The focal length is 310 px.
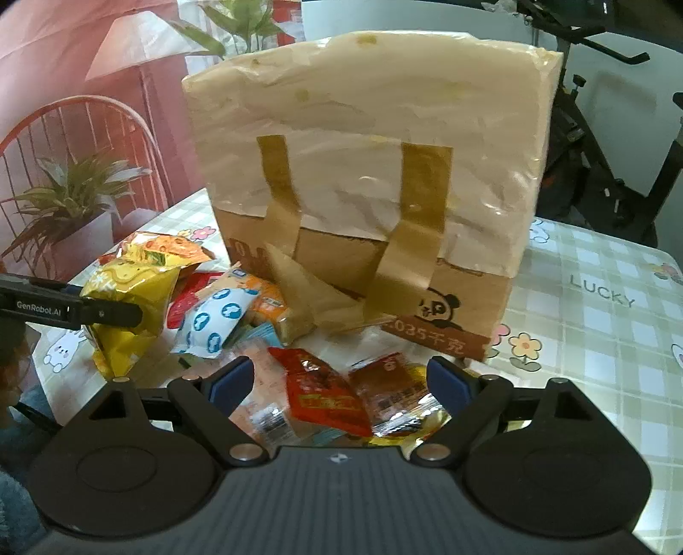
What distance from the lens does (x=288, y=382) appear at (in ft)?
0.613

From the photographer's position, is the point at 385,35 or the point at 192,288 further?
the point at 192,288

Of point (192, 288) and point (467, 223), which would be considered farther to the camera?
point (192, 288)

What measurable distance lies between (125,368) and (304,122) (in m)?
0.230

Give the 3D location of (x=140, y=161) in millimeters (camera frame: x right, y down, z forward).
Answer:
(-398, -243, 518)

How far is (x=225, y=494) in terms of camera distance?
0.042 meters

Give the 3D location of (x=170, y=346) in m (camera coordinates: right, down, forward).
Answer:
(-0.166, 0.064, 0.279)

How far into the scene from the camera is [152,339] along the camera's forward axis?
0.232 m

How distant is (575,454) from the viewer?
0.044 m

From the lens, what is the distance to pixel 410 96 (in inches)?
5.51

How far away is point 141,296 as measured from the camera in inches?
8.46

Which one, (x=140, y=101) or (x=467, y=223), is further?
(x=140, y=101)

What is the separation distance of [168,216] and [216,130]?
1.227ft

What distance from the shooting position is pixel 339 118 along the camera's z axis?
0.171 meters

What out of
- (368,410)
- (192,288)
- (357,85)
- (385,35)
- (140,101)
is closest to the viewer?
(385,35)

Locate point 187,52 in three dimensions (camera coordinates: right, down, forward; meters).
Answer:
(-0.321, -0.489, 0.491)

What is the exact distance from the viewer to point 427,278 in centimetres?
16.7

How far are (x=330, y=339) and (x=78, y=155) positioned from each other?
1.838ft

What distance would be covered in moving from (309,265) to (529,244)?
0.279 meters

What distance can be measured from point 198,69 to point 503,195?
69.2cm

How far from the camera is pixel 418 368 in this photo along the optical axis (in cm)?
22.9

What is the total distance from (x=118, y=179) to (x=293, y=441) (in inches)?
23.28

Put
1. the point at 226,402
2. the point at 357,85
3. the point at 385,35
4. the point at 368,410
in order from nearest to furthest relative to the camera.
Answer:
the point at 226,402 < the point at 385,35 < the point at 357,85 < the point at 368,410
